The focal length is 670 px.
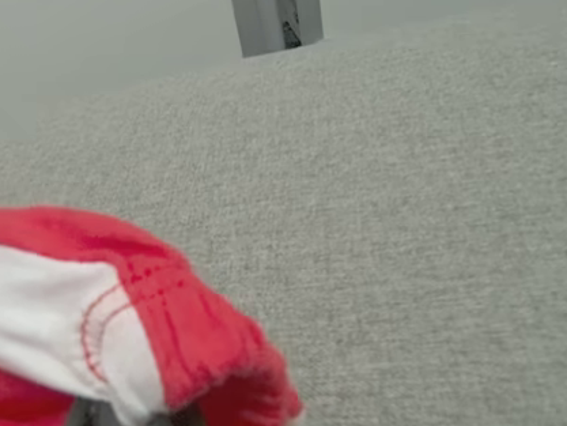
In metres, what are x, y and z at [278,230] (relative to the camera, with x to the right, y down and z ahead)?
(-0.002, 0.005, 0.185)

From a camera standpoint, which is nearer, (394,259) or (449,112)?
(394,259)

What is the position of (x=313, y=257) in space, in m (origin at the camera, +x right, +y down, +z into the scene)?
(0.007, 0.011, 0.174)

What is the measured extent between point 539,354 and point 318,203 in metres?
0.07

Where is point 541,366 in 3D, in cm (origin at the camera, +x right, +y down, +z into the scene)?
(4.8, 3.0, 13.8)

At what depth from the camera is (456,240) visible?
0.17 m

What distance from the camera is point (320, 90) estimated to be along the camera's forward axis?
26.1 cm

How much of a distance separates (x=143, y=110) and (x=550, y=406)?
0.20 meters

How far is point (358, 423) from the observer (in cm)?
13.1

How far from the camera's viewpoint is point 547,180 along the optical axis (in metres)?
0.19

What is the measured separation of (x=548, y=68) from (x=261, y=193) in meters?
0.10

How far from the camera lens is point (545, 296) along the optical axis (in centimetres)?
15.3

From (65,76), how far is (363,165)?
1.537 ft

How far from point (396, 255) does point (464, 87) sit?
89 millimetres

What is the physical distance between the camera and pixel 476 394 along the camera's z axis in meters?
0.13

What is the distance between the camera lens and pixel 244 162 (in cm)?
22.1

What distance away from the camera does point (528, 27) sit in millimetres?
274

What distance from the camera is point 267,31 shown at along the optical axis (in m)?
0.60
